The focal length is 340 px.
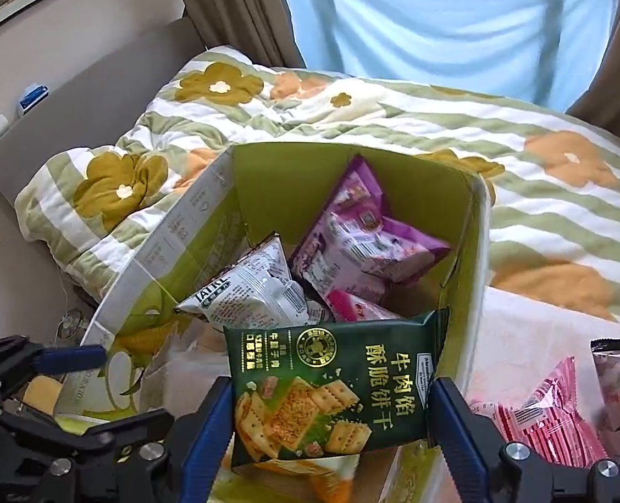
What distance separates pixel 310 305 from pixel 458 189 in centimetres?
16.0

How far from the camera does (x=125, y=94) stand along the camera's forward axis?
1.026 m

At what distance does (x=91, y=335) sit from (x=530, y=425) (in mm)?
335

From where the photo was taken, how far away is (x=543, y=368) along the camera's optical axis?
248 mm

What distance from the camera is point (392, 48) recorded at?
48.71 inches

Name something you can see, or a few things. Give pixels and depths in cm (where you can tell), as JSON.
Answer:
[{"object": "dark green cracker packet", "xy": [331, 395], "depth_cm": 10.2}, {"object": "floral quilted bed", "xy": [579, 154], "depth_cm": 70.8}, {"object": "green-lined cardboard box", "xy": [463, 274]}]

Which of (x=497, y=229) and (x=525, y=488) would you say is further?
(x=497, y=229)

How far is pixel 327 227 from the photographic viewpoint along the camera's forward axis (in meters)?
0.278

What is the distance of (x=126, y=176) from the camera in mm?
845

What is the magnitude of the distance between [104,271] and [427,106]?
1018mm

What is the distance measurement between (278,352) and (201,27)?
164.1 cm

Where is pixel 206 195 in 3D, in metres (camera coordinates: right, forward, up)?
(-0.103, 0.324, 0.058)

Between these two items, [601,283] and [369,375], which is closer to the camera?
[369,375]

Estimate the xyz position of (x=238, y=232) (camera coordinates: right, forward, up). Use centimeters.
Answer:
(-8.0, 37.2, 2.2)

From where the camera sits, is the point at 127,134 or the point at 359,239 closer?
the point at 359,239

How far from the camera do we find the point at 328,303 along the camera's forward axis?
0.270m

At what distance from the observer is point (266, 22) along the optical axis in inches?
47.83

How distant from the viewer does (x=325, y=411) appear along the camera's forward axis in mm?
100
